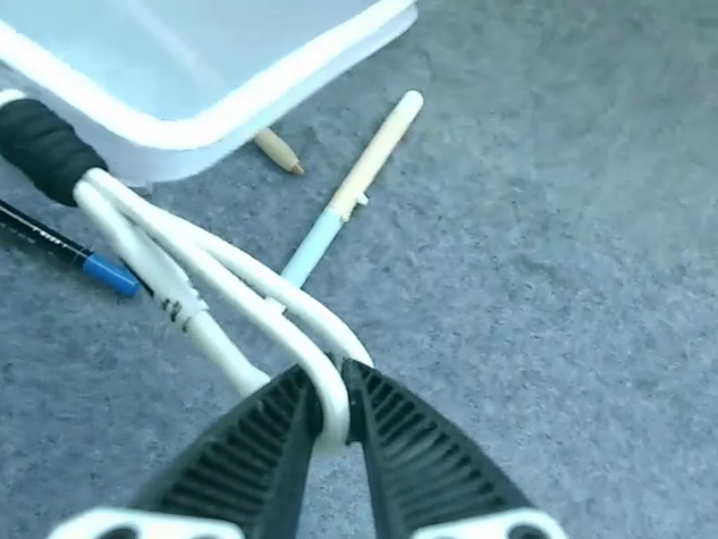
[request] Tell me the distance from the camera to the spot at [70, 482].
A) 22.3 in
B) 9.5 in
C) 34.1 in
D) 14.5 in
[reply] B) 9.5 in
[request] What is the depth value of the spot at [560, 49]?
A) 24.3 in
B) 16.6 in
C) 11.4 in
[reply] C) 11.4 in
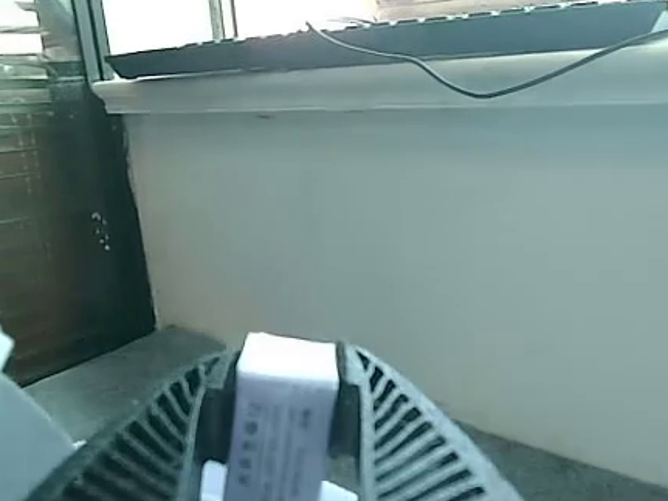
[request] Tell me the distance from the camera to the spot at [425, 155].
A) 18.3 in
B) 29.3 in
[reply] A) 18.3 in
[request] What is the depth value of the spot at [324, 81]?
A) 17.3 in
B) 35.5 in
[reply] A) 17.3 in
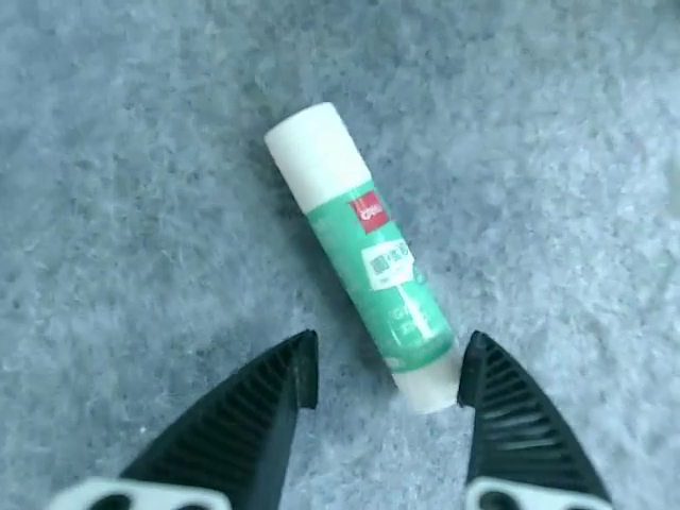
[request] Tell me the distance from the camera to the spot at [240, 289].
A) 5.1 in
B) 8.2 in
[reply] A) 5.1 in
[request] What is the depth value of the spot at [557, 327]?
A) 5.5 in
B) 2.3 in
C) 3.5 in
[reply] A) 5.5 in
